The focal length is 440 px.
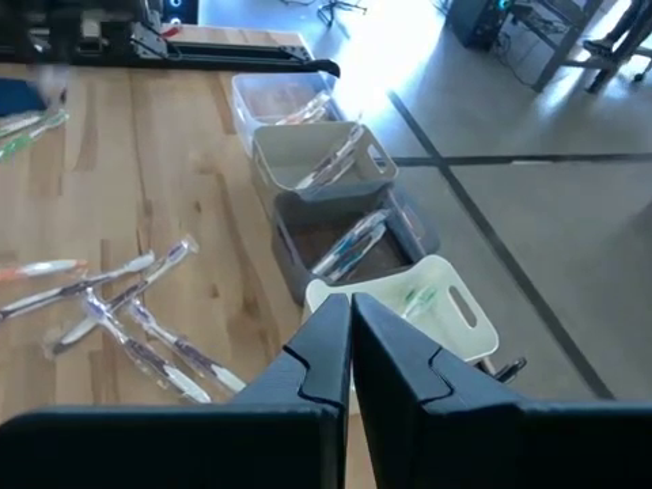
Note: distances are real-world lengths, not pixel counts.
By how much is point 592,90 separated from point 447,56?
1.216 meters

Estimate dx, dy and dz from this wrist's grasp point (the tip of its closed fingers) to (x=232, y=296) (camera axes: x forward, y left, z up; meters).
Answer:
(0.431, 0.122, -0.047)

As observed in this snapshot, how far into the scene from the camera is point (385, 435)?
3.11 inches

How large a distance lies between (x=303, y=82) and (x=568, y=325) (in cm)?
155.4

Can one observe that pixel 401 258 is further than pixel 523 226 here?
No

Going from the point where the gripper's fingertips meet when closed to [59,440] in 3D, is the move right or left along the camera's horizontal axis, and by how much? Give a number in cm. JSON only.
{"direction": "left", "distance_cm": 2.8}

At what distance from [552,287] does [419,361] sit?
2093 millimetres

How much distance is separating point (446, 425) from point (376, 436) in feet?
0.106

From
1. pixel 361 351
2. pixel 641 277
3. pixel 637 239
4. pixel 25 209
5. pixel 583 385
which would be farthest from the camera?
pixel 637 239

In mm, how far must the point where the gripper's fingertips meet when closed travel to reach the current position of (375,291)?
444

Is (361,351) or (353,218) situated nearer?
(361,351)

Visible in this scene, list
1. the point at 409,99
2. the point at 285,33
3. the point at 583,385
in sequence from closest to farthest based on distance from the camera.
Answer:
1. the point at 285,33
2. the point at 583,385
3. the point at 409,99

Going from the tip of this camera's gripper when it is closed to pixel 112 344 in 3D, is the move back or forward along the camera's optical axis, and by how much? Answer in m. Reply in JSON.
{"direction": "forward", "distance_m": 0.357}

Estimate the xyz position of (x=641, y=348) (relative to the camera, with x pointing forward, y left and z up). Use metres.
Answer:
(1.815, -1.284, -0.423)

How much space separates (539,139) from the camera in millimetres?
2765

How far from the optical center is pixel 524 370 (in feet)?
5.260

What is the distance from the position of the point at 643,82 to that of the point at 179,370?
4644 millimetres

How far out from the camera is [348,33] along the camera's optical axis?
317.4 cm

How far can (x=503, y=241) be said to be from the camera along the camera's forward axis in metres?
2.050

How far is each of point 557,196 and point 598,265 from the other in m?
0.467

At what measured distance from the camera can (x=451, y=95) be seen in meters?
2.874

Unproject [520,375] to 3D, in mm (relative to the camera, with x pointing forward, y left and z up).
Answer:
(1585, -692, -466)

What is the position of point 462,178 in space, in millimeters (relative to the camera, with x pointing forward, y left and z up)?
(2294, -703, 341)

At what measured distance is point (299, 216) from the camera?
2.022 ft

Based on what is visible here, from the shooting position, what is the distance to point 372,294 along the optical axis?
21.63 inches

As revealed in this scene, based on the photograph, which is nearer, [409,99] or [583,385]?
[583,385]

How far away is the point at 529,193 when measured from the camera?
2.351m
